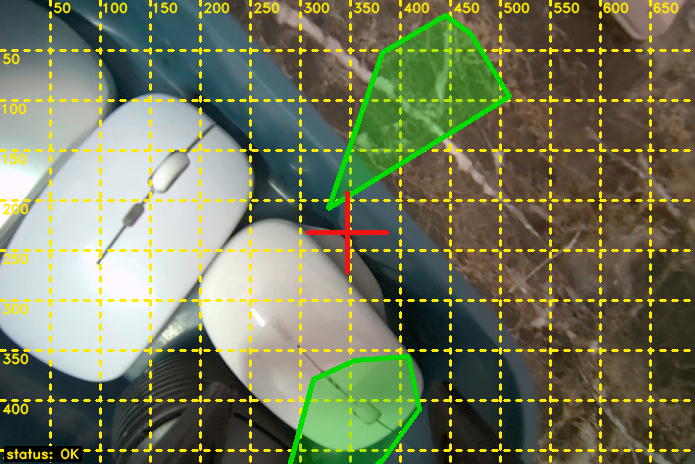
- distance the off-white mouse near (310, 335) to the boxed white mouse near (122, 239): 7.4 cm
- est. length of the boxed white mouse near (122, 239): 10.8 cm
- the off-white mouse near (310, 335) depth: 10.5 cm
